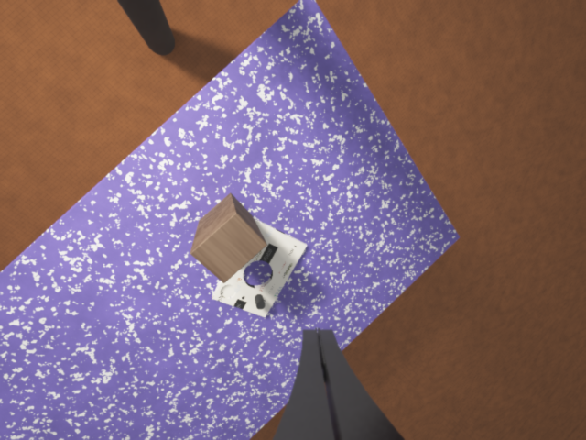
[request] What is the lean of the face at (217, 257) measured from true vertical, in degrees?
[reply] 90
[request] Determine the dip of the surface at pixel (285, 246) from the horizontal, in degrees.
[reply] 0
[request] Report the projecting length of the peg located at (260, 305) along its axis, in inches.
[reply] 1
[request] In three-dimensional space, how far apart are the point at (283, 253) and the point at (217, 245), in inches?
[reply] 7
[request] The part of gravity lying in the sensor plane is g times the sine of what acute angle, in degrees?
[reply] 21
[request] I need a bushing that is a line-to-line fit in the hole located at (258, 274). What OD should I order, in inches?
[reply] 2
